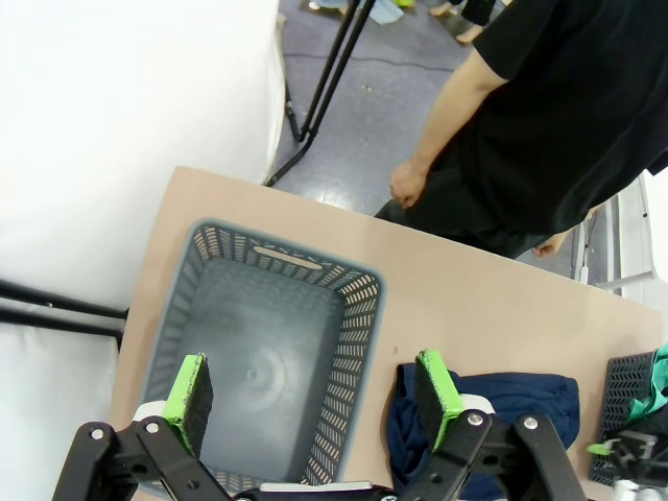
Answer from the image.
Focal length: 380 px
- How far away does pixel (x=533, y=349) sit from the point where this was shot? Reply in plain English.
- Pixel (x=533, y=349) sits 59.4 cm from the camera.
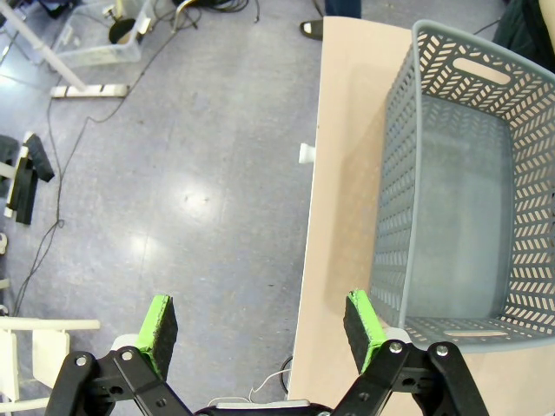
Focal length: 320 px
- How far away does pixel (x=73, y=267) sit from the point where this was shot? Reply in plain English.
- Pixel (x=73, y=267) sits 114.9 cm from the camera.
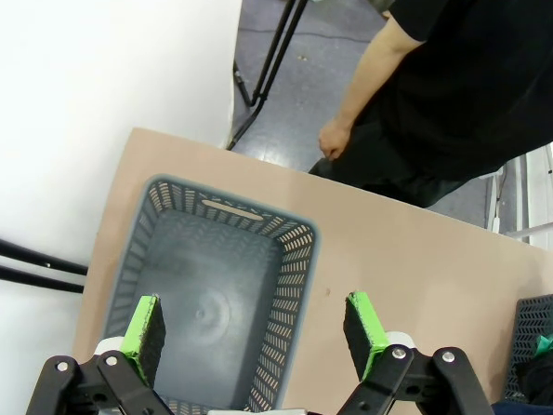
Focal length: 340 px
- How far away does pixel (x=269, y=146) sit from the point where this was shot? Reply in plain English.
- Pixel (x=269, y=146) sits 157.1 cm from the camera.
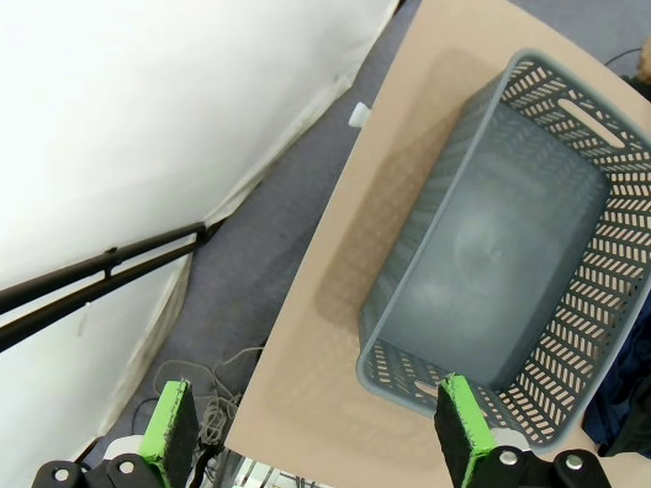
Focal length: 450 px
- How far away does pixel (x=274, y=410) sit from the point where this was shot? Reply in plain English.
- Pixel (x=274, y=410) sits 47.4 cm from the camera.
